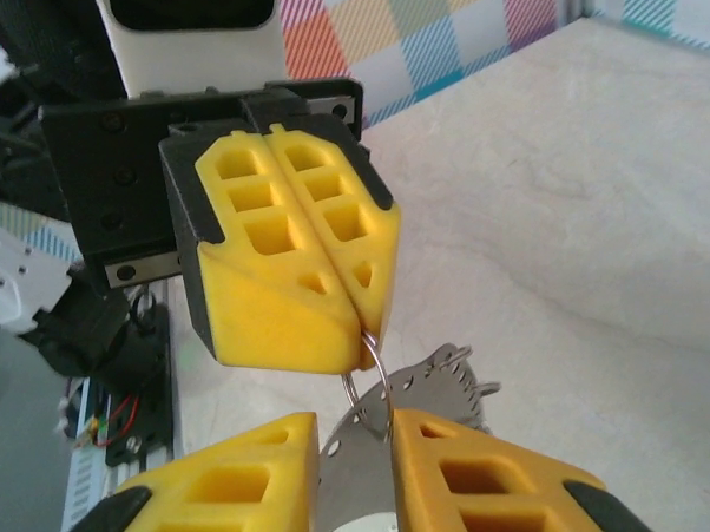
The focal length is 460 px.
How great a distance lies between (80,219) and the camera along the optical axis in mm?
130

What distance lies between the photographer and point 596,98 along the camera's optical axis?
56.7 cm

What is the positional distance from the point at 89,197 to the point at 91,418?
473 millimetres

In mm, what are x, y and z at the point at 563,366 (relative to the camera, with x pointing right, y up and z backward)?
(164, -79, -367)

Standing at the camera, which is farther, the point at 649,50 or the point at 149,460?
the point at 649,50

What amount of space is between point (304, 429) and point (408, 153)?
0.576 meters

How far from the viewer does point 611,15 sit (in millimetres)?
700

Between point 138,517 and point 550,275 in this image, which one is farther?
point 550,275

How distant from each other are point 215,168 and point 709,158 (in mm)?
513

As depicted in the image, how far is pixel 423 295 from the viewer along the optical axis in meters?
0.459

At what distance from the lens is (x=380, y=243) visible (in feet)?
0.348

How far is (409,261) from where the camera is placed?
495 millimetres

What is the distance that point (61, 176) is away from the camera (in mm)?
120

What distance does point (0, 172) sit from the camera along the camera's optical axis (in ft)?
0.724

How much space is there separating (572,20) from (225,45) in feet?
2.666

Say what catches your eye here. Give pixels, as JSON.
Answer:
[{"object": "keyring", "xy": [458, 358]}]

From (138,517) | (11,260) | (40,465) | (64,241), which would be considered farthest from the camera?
(64,241)

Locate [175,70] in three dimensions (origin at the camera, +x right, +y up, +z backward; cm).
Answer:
(-4.9, 5.3, -12.4)
